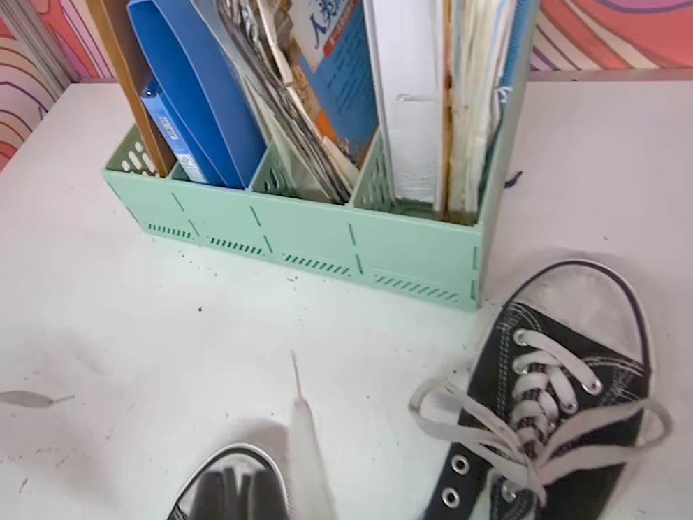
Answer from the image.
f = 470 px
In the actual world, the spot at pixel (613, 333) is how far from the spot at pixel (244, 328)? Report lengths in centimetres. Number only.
25.9

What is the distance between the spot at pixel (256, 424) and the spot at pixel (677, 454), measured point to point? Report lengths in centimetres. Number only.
25.0

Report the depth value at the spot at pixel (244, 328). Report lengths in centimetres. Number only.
39.0

